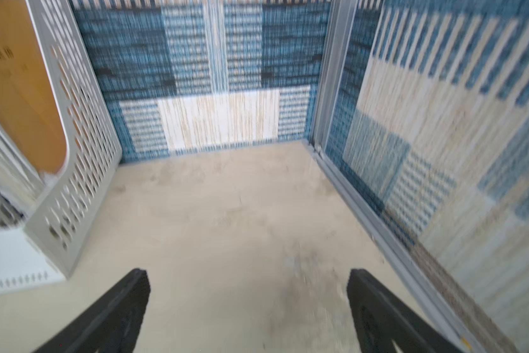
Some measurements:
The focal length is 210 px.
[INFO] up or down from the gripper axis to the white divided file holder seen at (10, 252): Down
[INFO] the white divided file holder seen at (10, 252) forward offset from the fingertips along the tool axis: 9.2 centimeters
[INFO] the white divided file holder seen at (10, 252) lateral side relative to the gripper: Left
